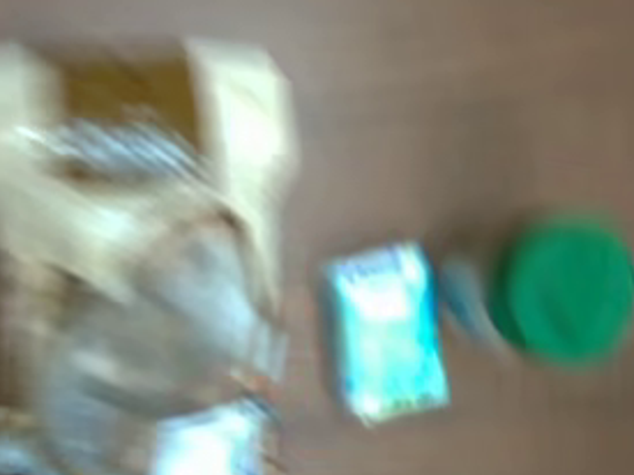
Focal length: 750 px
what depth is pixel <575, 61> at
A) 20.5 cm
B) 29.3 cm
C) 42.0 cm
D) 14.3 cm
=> C)
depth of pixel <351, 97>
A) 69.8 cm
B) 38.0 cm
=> B)
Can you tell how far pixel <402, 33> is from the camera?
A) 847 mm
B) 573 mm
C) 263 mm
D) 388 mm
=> D)
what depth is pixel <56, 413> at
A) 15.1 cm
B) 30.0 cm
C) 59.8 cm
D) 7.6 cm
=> B)
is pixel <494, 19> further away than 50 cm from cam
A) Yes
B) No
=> B)
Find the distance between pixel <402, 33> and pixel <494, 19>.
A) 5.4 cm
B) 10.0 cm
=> A)
